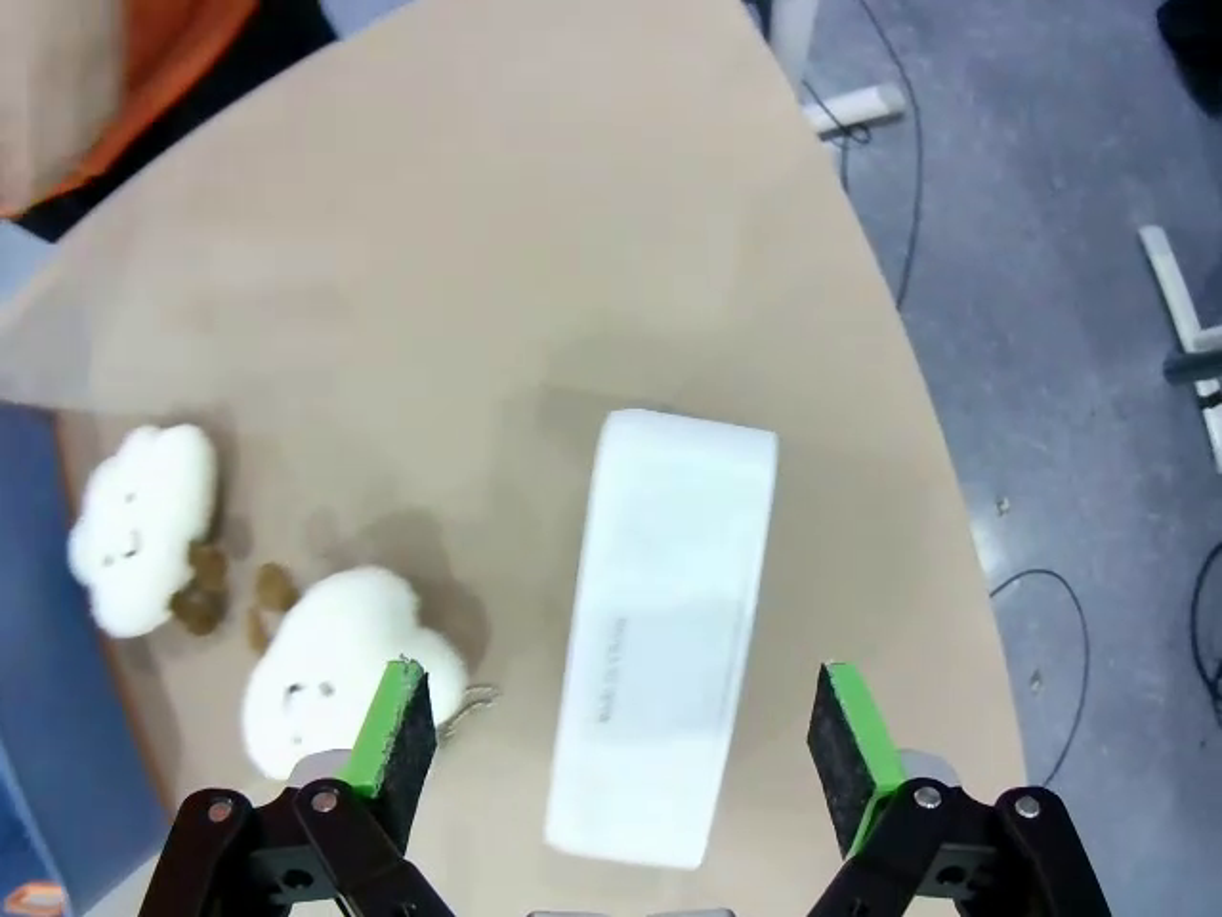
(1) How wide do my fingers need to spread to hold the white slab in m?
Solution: 0.048m, roughly.
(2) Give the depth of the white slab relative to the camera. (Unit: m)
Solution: The camera is 0.179m from the white slab.
